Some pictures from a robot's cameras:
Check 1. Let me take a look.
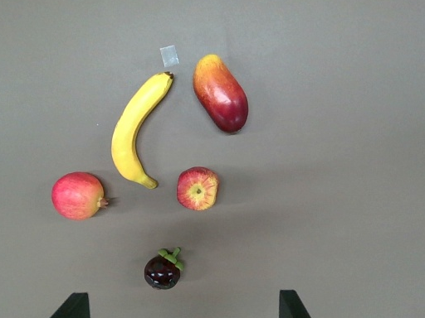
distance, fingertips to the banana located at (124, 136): 37 centimetres.
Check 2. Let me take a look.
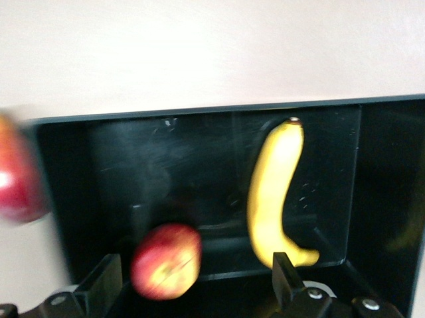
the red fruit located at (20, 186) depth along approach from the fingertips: 8 centimetres.
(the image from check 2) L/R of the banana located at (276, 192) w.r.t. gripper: Right.
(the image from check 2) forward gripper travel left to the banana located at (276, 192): 12 centimetres.
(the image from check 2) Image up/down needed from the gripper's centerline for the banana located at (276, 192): Up.
